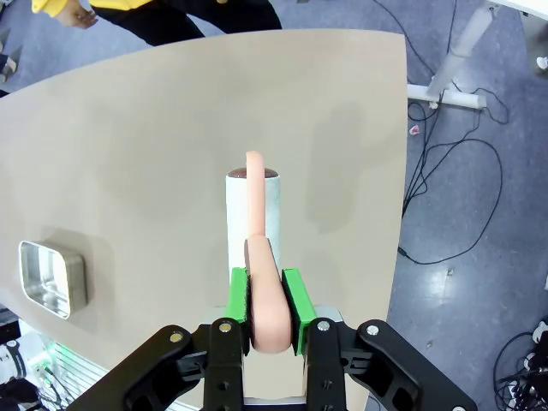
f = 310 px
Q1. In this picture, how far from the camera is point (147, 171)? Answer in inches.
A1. 17.8in

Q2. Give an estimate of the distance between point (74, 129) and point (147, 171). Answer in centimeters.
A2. 21.8cm

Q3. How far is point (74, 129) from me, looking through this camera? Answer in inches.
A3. 19.6in

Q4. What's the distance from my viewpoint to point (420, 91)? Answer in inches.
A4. 42.3in

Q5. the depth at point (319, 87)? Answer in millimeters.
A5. 381mm

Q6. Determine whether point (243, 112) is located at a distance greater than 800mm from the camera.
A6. no

